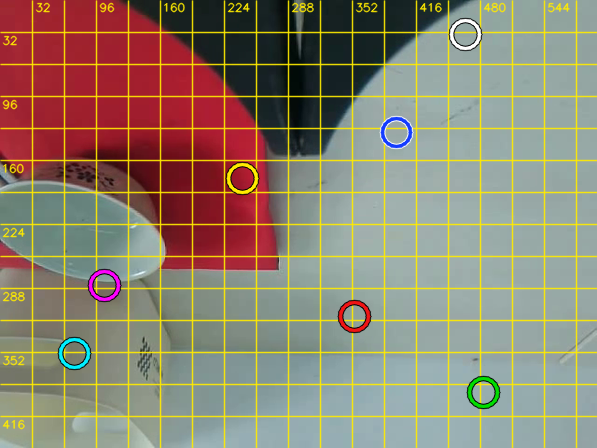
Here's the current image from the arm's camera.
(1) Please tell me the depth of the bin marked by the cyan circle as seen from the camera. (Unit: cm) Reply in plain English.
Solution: The photo places the bin marked by the cyan circle at a depth of 41.7 centimetres.
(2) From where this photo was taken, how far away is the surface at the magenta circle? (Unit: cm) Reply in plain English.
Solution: The estimated depth of the surface at the magenta circle from the camera is 47.4 centimetres.
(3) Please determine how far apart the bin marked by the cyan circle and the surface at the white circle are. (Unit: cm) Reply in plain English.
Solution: Between the bin marked by the cyan circle and the surface at the white circle, the distance is 40.1 centimetres.
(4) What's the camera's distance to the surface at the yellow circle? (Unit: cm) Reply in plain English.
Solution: The camera is separated from the surface at the yellow circle by 36.2 centimetres.
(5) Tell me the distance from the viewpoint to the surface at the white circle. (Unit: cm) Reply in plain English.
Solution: Relative to the camera, the surface at the white circle sits at a depth of 27.9 centimetres.
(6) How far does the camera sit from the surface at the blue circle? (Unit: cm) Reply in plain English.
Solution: The surface at the blue circle is at a depth of 33.7 centimetres.
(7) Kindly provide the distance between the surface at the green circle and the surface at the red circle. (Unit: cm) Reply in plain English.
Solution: Measured in 3D, the distance from the surface at the green circle to the surface at the red circle is 22.8 centimetres.
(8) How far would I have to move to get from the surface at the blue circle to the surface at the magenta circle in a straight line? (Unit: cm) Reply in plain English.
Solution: The distance of the surface at the blue circle from the surface at the magenta circle is about 32.9 centimetres.
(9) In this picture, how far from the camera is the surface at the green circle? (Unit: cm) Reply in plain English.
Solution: The camera sees the surface at the green circle at a depth of 64.1 centimetres.
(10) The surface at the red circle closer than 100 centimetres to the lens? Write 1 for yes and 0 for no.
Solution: 1
